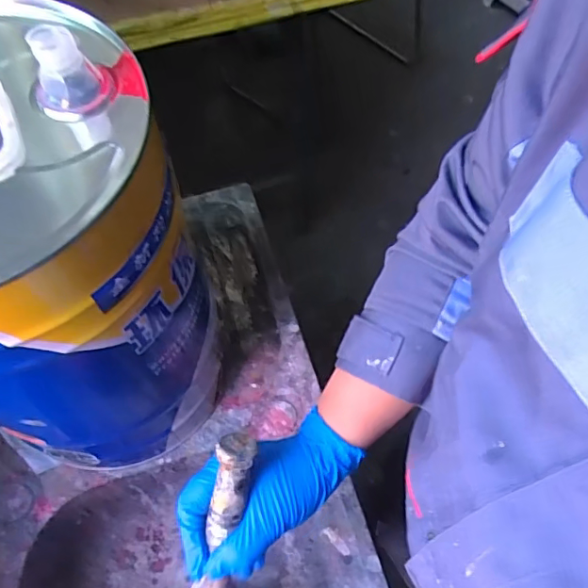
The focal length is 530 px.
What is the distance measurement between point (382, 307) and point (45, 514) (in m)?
0.422

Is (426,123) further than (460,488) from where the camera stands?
Yes

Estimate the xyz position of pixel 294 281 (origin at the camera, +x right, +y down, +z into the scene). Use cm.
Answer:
(0.6, -2.4, 154.3)

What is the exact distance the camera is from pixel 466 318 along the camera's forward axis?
297 mm

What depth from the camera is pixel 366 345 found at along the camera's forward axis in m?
0.377

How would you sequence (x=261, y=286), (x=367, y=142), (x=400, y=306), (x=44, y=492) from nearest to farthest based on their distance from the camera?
(x=400, y=306)
(x=44, y=492)
(x=261, y=286)
(x=367, y=142)

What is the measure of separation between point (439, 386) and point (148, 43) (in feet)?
2.259

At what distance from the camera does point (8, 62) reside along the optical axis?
0.389 meters

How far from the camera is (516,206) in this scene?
270 millimetres

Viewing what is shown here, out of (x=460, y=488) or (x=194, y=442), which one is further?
(x=194, y=442)

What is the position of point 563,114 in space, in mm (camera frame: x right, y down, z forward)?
(116, -75, 231)

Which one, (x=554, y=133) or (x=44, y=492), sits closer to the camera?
(x=554, y=133)

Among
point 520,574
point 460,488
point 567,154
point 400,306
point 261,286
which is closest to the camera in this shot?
point 520,574

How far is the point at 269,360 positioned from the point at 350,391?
24.6cm

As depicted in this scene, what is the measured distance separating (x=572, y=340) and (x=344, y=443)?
0.194 meters

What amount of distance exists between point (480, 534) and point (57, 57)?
0.351 m

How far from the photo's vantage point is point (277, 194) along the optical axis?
5.020 feet

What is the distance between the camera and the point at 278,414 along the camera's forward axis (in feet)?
1.873

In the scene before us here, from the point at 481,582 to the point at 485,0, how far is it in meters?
2.046

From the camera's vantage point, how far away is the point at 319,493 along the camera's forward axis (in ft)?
1.197

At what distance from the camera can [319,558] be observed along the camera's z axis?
0.572 metres

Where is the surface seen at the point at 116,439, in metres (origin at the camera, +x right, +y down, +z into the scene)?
(-0.167, 0.142, 0.494)

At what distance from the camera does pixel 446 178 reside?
352mm
